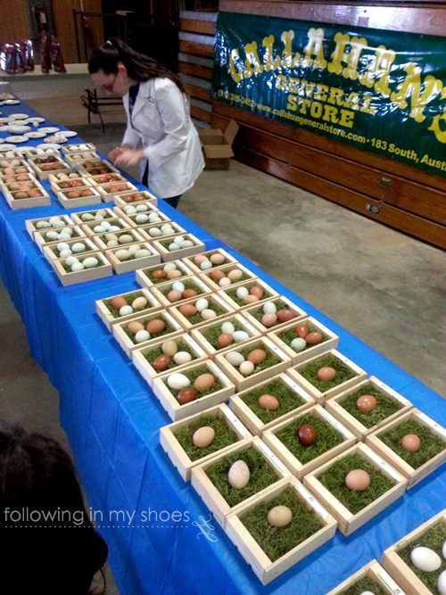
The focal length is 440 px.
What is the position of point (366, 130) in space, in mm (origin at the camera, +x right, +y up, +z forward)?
(1363, 1588, 4219)

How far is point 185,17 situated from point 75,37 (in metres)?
3.72

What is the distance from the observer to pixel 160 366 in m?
1.36

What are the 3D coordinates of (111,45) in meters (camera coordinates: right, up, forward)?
(-0.55, 1.26, 2.21)

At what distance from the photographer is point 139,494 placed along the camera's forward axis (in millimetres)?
1234

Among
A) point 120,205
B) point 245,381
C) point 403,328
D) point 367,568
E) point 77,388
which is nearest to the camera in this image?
point 367,568

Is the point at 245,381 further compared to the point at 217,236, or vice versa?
the point at 217,236

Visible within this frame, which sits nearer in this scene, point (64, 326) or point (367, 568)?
point (367, 568)

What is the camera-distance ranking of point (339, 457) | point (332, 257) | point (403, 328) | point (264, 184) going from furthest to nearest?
point (264, 184) → point (332, 257) → point (403, 328) → point (339, 457)

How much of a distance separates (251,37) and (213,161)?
4.83 ft

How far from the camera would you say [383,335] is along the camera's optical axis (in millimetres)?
2920

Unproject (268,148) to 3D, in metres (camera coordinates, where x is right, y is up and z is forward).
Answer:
(0.57, 1.85, 5.51)

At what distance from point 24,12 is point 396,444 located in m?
10.1

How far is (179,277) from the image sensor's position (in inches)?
70.8

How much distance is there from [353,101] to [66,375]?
3818 mm

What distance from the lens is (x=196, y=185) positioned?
5.17m

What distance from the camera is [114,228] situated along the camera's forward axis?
2105mm

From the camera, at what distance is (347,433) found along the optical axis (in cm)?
118

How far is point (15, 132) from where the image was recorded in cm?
345

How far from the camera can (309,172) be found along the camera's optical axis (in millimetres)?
5070

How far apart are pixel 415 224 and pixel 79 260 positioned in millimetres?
3321

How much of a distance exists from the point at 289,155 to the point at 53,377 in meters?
4.12

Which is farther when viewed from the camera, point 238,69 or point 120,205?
point 238,69
